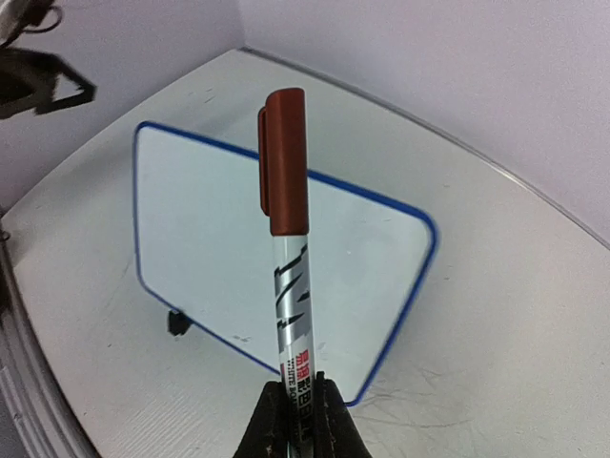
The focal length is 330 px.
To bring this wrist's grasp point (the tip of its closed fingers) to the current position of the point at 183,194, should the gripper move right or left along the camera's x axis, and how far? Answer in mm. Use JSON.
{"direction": "left", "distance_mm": 106}

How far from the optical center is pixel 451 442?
0.921 ft

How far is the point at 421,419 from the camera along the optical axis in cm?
30.0

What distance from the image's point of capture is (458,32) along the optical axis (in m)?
0.395

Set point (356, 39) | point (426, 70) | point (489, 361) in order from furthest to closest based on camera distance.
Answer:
point (356, 39)
point (426, 70)
point (489, 361)

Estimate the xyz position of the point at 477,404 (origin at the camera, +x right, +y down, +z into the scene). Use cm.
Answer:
(20.5, 19.8, 30.0)

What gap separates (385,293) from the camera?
0.758ft

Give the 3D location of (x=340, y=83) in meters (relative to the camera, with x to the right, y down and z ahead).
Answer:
(0.089, -0.306, 0.638)

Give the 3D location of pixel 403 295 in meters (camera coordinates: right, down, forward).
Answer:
(0.076, 0.047, 0.227)

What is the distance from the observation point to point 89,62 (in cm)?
53.8

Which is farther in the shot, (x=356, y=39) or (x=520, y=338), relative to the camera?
(x=356, y=39)

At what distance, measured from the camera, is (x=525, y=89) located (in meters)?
0.377

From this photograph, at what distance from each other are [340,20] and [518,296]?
0.549m

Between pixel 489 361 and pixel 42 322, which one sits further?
pixel 42 322

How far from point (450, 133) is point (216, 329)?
0.503 meters

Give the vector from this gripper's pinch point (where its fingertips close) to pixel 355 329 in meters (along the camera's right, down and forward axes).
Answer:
(0.043, 0.029, 0.159)

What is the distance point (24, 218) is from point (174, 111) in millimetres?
396

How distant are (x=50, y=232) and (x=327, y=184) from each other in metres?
0.543

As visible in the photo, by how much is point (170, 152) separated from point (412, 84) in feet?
1.468

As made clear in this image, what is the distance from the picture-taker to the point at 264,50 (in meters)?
0.722

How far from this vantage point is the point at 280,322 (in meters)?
0.088

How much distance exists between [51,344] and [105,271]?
5.63 inches

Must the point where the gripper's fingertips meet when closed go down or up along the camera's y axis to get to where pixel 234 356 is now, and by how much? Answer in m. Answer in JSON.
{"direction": "down", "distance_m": 0.095}

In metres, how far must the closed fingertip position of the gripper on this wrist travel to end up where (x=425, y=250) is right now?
0.148

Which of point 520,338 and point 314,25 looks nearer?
point 520,338

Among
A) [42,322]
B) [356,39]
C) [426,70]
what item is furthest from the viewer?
[356,39]

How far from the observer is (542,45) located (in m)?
0.312
